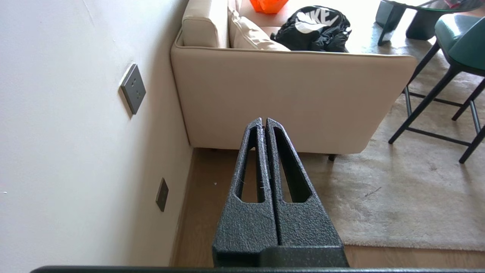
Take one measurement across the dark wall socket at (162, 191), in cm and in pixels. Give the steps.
True size ≈ 8.5 cm
Opposite edges: (159, 207), (165, 182)
Apparent size = √((165 − 159)² + (207 − 182)²) = 26 px
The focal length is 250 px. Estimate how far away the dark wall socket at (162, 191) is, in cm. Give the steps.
Depth = focal length × true size ÷ apparent size = 250 × 8.5 ÷ 26 = 81.7 cm
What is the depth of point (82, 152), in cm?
39.1
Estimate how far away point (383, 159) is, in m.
1.360
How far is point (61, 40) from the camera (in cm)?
33.1
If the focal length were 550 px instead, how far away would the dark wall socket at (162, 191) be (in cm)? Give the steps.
Depth = focal length × true size ÷ apparent size = 550 × 8.5 ÷ 26 = 179.8 cm
